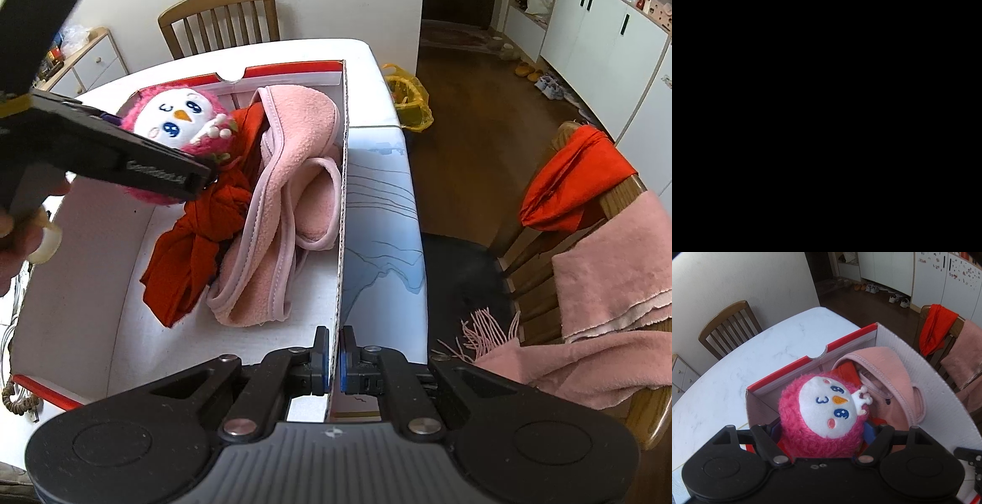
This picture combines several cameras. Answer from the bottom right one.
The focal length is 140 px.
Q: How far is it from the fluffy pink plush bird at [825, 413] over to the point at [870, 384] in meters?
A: 0.087m
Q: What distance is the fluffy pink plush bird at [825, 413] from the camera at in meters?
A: 0.109m
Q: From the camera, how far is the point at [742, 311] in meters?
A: 0.760m
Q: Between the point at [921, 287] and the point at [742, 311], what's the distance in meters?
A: 1.777m
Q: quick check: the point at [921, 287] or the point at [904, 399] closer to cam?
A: the point at [904, 399]
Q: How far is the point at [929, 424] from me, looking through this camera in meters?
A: 0.159m
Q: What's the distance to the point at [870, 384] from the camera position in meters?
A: 0.172m
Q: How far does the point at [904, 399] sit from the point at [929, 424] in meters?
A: 0.076m
